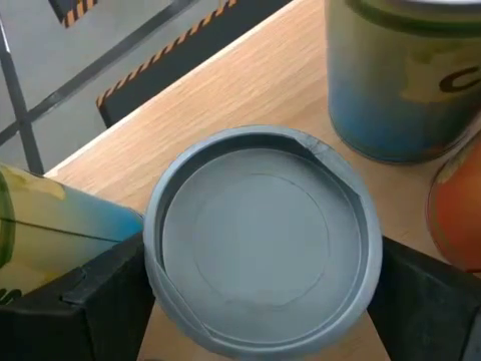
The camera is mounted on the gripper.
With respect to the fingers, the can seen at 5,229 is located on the left.
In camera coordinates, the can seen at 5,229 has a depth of 4 inches.
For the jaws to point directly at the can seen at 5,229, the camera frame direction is up.
